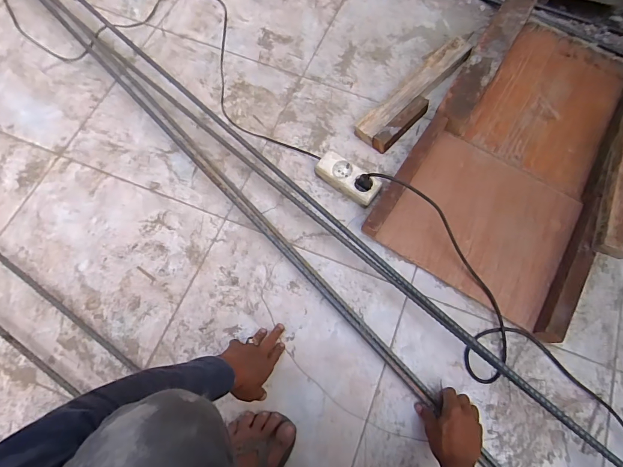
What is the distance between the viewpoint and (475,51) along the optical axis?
0.834 m

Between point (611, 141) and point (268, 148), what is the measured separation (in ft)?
2.462

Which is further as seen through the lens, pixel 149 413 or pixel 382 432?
pixel 382 432

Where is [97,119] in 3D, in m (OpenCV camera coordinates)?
(-0.487, -0.261, 0.876)

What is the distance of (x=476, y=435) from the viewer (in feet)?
1.848

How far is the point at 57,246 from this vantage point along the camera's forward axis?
775 millimetres

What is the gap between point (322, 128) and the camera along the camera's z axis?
0.844 m

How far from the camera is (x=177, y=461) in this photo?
0.780ft

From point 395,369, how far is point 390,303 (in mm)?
123

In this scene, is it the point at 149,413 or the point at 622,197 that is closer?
the point at 149,413

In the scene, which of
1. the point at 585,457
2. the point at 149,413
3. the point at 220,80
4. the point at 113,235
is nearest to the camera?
the point at 149,413

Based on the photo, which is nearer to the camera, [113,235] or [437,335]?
[437,335]

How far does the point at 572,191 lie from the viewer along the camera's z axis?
0.757 m

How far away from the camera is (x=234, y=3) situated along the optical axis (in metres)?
0.976

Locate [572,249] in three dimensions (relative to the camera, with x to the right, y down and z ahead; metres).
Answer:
(0.512, 0.031, 0.681)

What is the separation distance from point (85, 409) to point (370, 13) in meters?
1.026

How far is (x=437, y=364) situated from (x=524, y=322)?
0.609ft

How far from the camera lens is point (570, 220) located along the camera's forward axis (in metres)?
0.718

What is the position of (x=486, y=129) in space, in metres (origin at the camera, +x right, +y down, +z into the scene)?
(0.405, -0.239, 0.813)

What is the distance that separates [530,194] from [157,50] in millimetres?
940

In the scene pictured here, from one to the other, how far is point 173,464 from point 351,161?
67.6cm

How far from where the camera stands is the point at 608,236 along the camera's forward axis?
2.107 ft

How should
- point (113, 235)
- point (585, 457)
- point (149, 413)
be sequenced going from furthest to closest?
point (113, 235) → point (585, 457) → point (149, 413)
